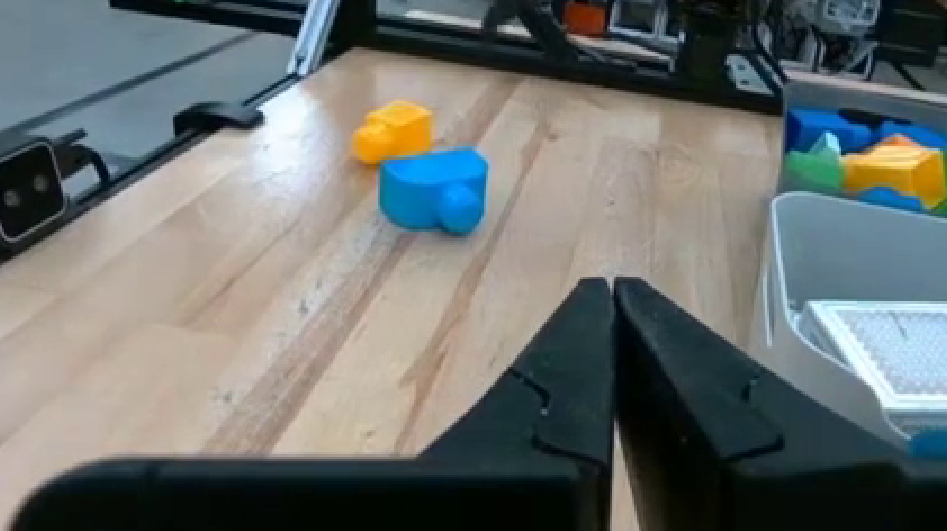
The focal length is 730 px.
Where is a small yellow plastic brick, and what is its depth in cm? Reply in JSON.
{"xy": [394, 133], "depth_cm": 51.6}
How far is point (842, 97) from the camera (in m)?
0.53
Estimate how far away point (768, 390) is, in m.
0.07
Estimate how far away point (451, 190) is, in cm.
43.7
